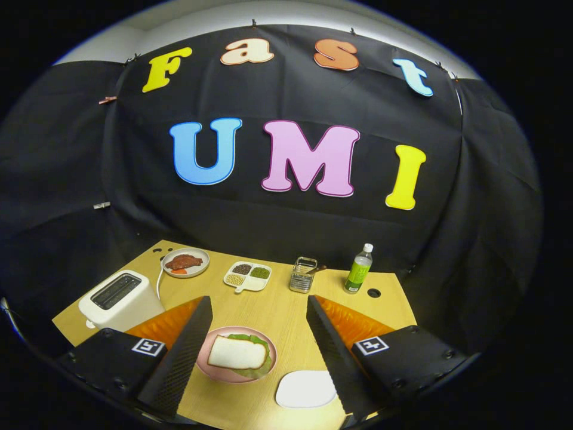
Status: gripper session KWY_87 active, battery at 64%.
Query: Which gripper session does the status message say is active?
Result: The active gripper session is KWY_87.
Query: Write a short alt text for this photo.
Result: A fisheye view of a gripper over a wooden table set with food and kitchen items, in front of a black curtain with colourful letters.
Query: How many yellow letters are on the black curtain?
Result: There are two yellow letters.
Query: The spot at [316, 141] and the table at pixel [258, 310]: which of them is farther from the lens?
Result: spot at [316, 141]
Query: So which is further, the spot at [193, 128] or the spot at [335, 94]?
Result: spot at [193, 128]
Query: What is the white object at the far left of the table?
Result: A toaster.
